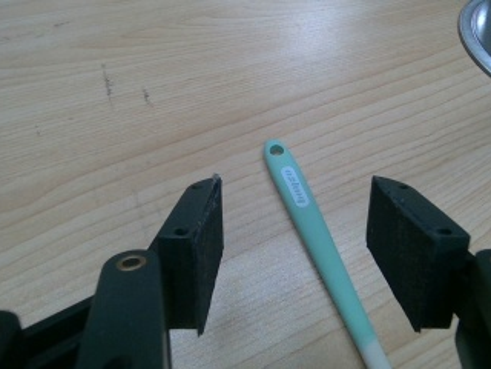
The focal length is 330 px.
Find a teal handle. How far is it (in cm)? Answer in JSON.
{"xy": [293, 188], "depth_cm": 16.5}
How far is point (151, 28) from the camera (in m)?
0.235
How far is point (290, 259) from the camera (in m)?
0.155
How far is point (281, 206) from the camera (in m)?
0.168
